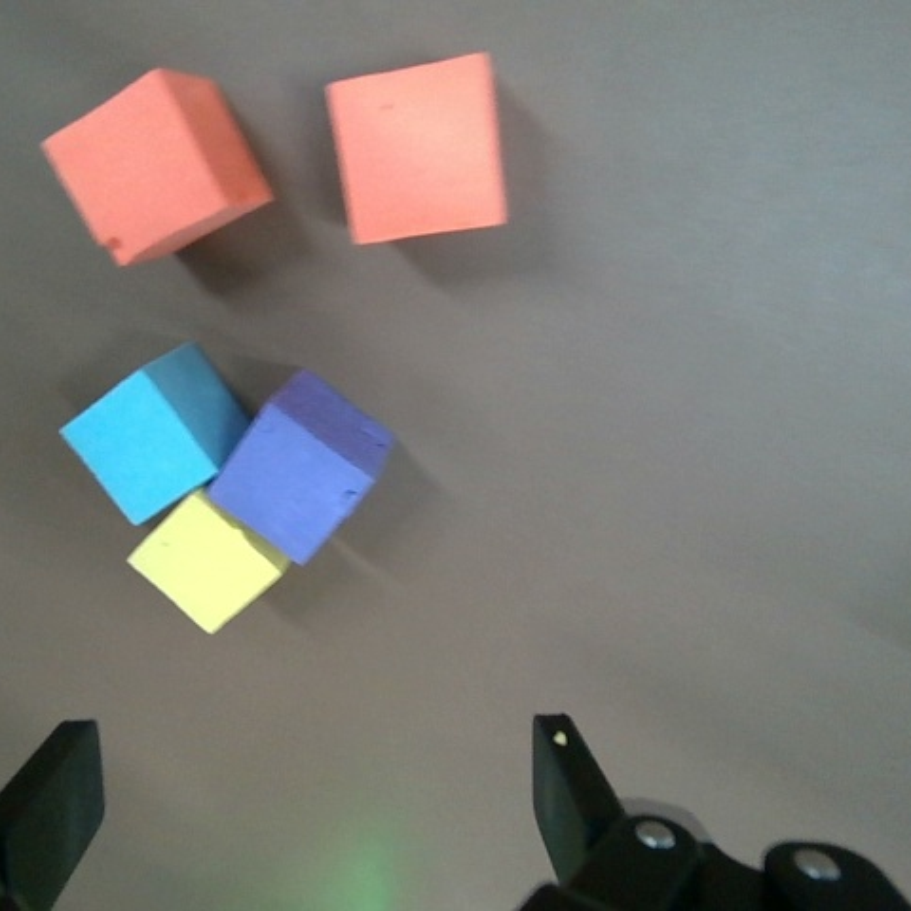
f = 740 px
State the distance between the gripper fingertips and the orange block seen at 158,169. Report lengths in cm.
24.1 centimetres
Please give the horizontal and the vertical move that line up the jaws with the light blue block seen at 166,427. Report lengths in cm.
8.2 centimetres to the left, 5.2 centimetres up
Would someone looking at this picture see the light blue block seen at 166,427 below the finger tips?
no
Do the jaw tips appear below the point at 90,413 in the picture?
yes
